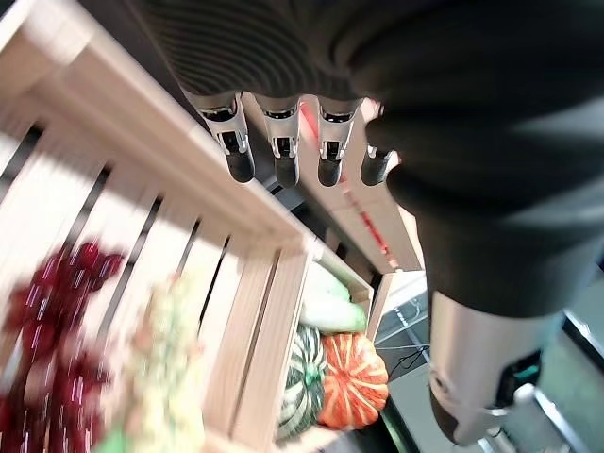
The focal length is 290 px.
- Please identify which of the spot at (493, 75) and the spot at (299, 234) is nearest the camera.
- The spot at (493, 75).
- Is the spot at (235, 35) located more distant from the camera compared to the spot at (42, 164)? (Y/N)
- N.
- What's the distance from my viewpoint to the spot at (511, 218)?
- Approximately 6 centimeters.
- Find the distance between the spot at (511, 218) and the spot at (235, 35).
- Approximately 7 centimeters.
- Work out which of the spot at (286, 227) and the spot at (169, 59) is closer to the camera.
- The spot at (169, 59).
